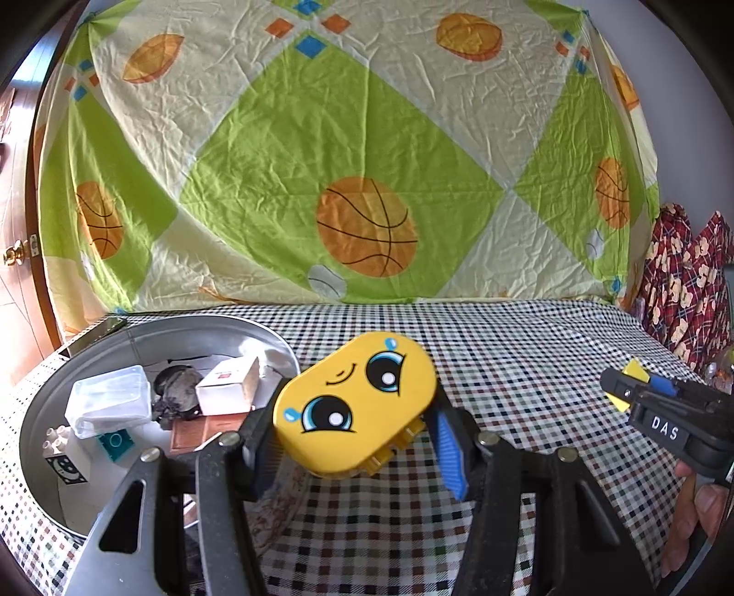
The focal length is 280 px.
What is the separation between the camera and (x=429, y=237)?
420 mm

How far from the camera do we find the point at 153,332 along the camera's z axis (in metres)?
0.26

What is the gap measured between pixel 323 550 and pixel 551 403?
251mm

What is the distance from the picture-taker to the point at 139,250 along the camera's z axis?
0.38 meters

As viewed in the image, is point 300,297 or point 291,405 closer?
point 291,405

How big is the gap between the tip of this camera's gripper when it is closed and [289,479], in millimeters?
71

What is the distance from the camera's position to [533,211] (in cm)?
40.4

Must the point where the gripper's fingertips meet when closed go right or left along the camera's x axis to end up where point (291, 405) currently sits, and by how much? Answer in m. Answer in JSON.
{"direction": "left", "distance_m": 0.023}

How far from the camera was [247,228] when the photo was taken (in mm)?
398

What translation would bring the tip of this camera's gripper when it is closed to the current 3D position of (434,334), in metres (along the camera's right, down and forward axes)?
(0.104, -0.006, 0.246)

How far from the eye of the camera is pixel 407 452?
197 millimetres

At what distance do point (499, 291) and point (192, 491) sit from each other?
53.1 cm

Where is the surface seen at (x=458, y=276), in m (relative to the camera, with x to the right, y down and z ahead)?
(0.170, -0.064, 0.460)

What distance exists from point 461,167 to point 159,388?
47.2cm

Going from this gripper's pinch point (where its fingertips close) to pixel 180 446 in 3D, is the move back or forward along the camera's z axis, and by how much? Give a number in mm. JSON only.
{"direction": "forward", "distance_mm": 32}

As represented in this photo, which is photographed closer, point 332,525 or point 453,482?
point 453,482

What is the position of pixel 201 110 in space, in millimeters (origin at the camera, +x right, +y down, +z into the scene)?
(-245, -315, 297)

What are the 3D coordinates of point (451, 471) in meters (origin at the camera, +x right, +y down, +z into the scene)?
(0.029, 0.049, 0.074)

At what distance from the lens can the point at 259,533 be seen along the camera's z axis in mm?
110

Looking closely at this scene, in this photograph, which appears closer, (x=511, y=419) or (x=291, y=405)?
(x=291, y=405)

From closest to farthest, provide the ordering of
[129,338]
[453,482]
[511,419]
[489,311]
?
1. [453,482]
2. [511,419]
3. [129,338]
4. [489,311]

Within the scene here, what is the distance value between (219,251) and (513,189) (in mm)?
503

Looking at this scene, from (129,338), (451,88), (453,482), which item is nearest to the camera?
(453,482)

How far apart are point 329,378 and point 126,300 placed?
20.99 inches

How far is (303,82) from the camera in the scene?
30.1 centimetres

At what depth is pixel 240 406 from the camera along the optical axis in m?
0.19

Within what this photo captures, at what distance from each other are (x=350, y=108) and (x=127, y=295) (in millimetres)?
502
